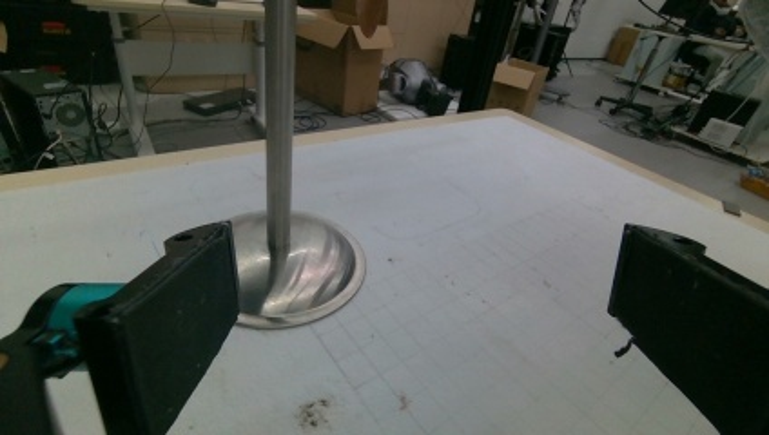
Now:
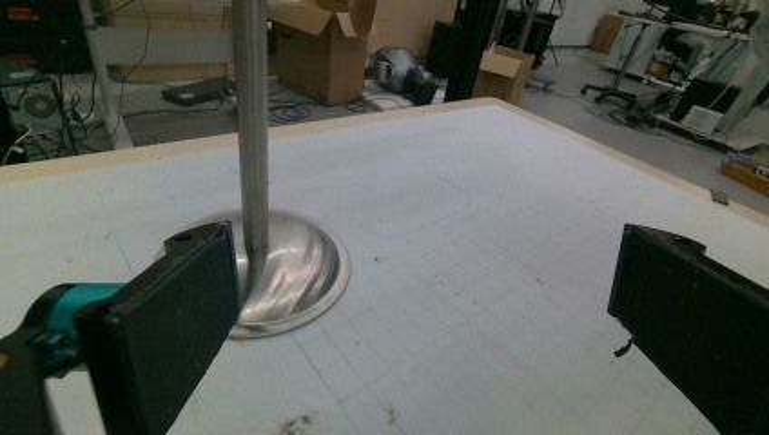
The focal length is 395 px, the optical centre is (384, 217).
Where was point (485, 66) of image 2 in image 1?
[498, 78]
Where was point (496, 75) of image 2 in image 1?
[509, 86]
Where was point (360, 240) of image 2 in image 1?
[374, 241]
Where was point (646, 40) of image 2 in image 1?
[662, 53]
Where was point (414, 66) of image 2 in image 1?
[428, 77]
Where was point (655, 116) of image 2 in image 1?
[672, 129]
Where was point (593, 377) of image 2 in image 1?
[597, 375]
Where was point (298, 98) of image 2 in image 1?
[314, 109]
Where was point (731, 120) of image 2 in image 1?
[751, 133]
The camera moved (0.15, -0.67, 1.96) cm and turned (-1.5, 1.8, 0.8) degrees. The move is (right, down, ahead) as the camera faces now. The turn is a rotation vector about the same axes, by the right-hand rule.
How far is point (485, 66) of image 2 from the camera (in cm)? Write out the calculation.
In image 1: (498, 78)
Lens distortion: small
Corrected for the turn = (498, 78) rotated by (1.5, -1.8, -0.8) degrees = (484, 66)
Shift in x = 484 − 485 = -1 px, too small to triangulate
Depth ≈ 269.1 cm
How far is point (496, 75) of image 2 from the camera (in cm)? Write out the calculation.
In image 1: (509, 86)
Lens distortion: small
Corrected for the turn = (509, 86) rotated by (1.5, -1.8, -0.8) degrees = (495, 74)
Shift in x = 495 − 496 = -1 px, too small to triangulate
Depth ≈ 268.9 cm
